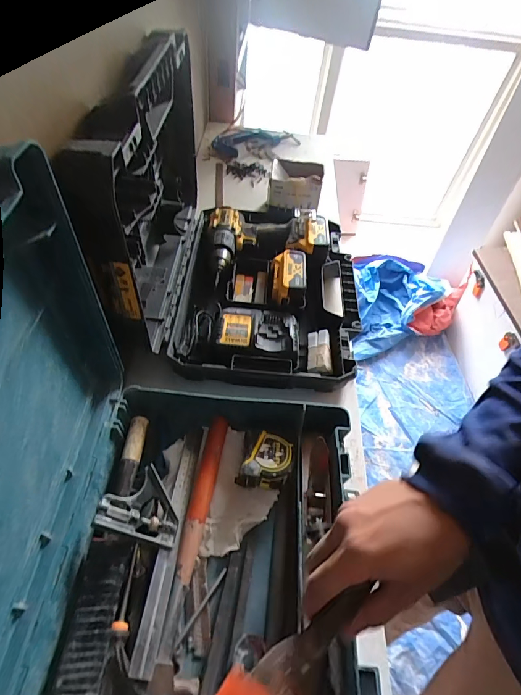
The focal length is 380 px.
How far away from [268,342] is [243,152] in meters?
0.781

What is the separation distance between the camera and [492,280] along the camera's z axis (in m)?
1.398

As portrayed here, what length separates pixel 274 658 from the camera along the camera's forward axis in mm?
260

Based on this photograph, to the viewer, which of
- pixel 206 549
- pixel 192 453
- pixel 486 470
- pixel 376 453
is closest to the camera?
pixel 486 470

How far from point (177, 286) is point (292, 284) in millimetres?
214

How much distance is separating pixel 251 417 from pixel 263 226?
44.7 centimetres

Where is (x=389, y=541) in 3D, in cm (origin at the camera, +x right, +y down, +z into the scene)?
(8.8, 13.3, 25.8)

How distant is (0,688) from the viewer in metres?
0.335

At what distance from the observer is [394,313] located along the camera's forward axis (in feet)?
5.998

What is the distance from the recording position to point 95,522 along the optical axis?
0.436m

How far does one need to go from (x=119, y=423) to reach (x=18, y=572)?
0.203 meters

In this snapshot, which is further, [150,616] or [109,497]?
[109,497]

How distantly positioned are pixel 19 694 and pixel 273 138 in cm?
131.7

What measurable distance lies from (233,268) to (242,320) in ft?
0.464

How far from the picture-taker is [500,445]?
0.285 meters

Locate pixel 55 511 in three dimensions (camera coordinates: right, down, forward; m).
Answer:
(-0.224, 0.179, 0.412)

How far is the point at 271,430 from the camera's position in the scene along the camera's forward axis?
22.84 inches

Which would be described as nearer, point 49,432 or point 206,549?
point 49,432

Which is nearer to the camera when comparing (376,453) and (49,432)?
(49,432)

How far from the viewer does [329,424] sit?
1.871ft

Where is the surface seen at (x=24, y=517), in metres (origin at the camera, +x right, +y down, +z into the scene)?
(-0.225, 0.162, 0.360)

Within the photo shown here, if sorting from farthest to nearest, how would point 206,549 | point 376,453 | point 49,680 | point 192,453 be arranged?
point 376,453 > point 192,453 > point 206,549 > point 49,680

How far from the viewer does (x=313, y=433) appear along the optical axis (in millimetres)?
590
